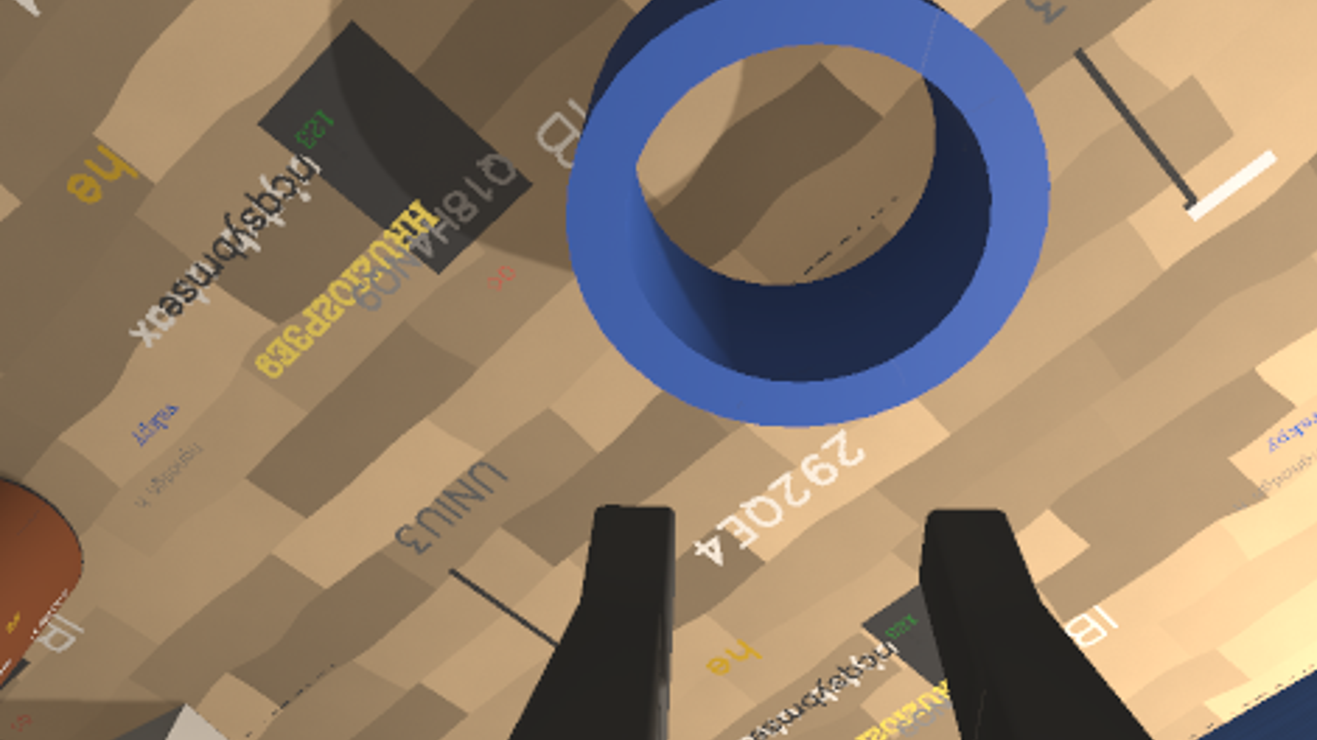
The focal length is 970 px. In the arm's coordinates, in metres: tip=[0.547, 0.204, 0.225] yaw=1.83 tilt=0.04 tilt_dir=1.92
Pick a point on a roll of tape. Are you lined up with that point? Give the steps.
Roll of tape: at (853, 312)
Going straight down, the gripper lands at: (728, 116)
Error right in the image ≈ 0.030 m
Error up in the image ≈ -0.043 m
Image right, in the arm's axes = (cos(yaw), sin(yaw)) = (cos(1.83), sin(1.83)) = (-0.256, 0.967)
Image up, in the arm's axes = (-sin(yaw), cos(yaw)) = (-0.967, -0.256)
Move = error right * image right + error up * image up = 0.030 * (-0.256, 0.967) + (-0.043) * (-0.967, -0.256) = (0.034, 0.040) m
New position = tip + move = (0.547, 0.204) + (0.034, 0.040) = (0.581, 0.244) m
Length of the move = sqrt(0.034^2 + 0.040^2) = 0.052 m
Lined up (within 0.02 m)? 0.052 >= 0.02, so no
